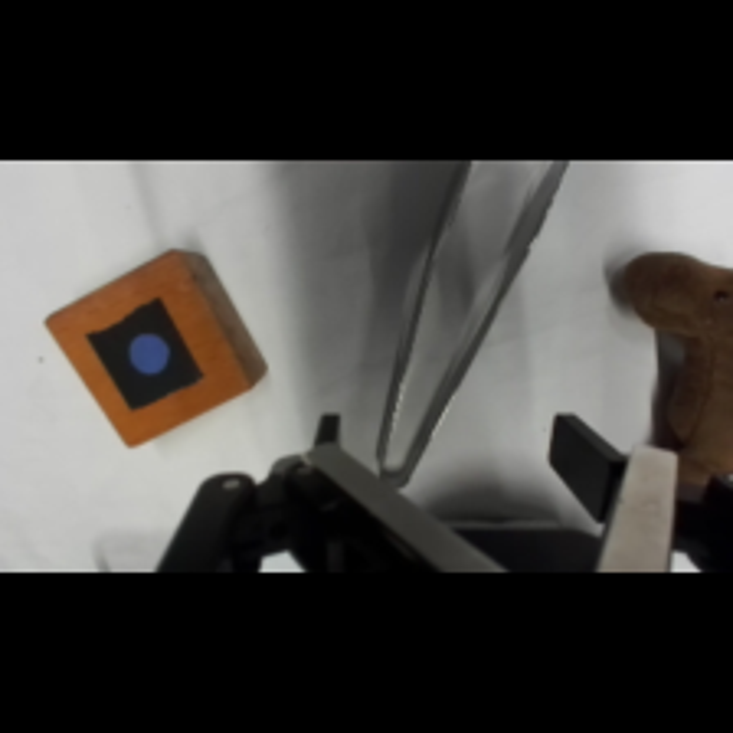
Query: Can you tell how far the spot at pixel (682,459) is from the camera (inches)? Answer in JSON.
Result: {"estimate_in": 10.3}
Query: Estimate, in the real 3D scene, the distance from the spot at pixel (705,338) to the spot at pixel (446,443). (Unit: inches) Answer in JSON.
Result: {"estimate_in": 6.6}
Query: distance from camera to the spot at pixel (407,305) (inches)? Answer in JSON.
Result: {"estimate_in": 10.5}
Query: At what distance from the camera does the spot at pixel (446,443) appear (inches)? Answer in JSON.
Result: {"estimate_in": 11.3}
